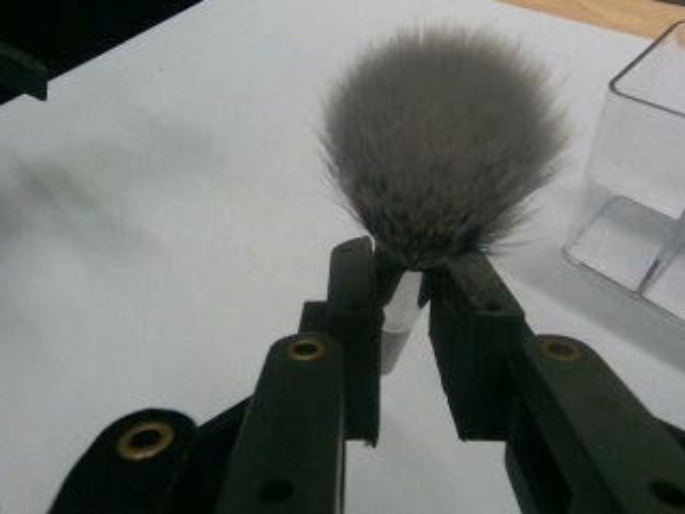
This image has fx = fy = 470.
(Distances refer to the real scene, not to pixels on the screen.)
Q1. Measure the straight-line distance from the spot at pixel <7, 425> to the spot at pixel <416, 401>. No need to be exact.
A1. 0.21 metres

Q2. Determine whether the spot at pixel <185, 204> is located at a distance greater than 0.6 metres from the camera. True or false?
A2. false

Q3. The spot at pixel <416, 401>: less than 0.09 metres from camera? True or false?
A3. false

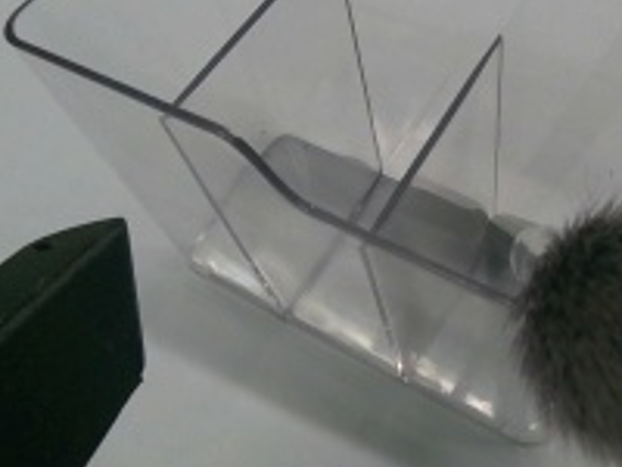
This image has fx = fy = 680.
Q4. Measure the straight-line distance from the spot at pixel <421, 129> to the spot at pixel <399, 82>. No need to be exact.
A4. 0.02 metres

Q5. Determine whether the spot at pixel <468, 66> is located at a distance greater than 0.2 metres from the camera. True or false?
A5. false

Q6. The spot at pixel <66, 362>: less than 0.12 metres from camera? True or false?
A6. true

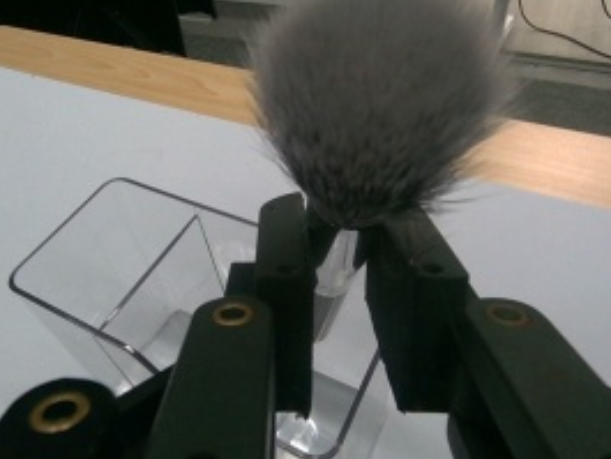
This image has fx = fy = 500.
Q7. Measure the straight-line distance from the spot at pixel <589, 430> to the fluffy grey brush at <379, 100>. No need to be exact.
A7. 0.05 metres

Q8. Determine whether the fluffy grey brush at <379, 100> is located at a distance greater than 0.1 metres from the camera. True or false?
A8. false

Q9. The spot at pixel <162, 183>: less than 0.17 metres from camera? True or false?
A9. false

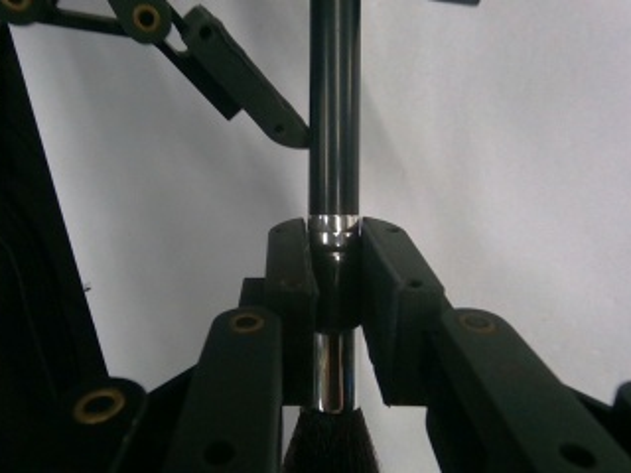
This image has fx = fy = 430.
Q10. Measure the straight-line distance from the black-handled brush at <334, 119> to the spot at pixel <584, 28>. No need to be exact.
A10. 0.14 metres

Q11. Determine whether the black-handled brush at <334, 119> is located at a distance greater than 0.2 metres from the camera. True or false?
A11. false

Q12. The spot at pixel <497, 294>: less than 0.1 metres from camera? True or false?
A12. false

